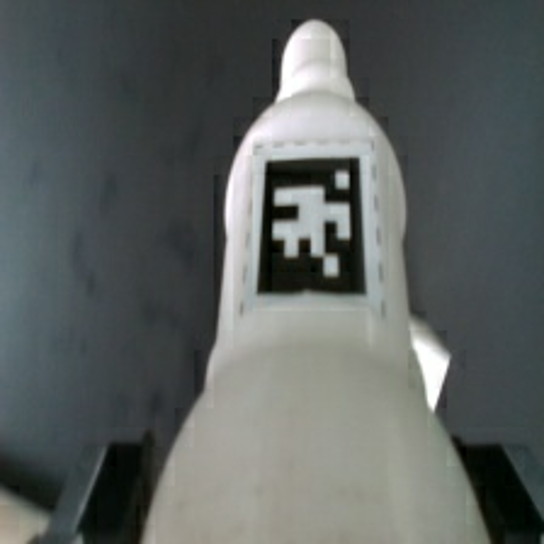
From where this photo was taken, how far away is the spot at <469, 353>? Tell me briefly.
Around 9.4 inches.

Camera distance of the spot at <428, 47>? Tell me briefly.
Depth: 8.3 inches.

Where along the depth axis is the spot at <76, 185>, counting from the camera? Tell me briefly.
Depth: 8.2 inches.

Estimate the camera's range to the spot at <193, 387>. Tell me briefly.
About 9.1 inches.

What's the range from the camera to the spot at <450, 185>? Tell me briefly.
I'd estimate 8.8 inches.

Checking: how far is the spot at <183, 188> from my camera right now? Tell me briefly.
Looks like 8.4 inches.

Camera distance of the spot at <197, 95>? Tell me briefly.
Close to 8.1 inches.

